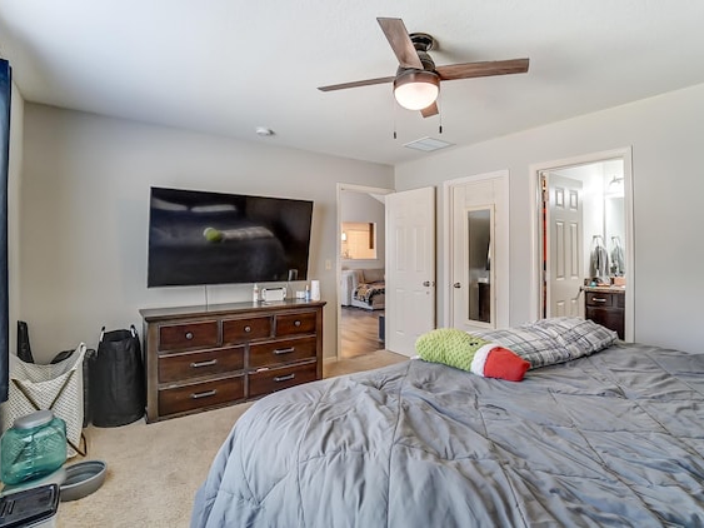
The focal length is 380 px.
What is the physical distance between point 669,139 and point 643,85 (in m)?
0.47

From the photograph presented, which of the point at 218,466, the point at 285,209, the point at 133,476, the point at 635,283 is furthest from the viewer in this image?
the point at 285,209

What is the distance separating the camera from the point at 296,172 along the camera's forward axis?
171 inches

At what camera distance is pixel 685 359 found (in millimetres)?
1814

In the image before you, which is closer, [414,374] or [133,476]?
[414,374]

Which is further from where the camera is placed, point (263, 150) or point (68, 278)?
point (263, 150)

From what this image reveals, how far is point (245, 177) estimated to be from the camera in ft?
13.2

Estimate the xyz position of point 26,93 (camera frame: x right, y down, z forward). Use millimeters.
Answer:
(-2373, -1249, 2891)

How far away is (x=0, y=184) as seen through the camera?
1828 millimetres

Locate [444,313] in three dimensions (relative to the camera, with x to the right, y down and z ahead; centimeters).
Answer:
(109, 58, 445)

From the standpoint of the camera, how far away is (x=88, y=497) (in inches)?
83.2

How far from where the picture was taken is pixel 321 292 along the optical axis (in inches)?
178

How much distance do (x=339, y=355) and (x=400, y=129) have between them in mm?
2667

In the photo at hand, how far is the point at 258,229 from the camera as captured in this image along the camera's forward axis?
3.76 meters

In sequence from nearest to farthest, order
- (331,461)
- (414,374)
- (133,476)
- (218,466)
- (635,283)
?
(331,461) < (218,466) < (414,374) < (133,476) < (635,283)

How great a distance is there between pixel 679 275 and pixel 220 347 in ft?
11.8

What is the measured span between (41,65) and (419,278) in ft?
12.6

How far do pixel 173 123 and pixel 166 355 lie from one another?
203cm

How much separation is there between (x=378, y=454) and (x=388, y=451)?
28 millimetres

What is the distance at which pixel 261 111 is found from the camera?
10.5ft

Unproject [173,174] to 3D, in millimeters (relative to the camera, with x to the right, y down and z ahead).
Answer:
(-1653, -830, 3614)

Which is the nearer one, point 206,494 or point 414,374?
point 206,494

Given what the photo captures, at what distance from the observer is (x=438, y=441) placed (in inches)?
42.5
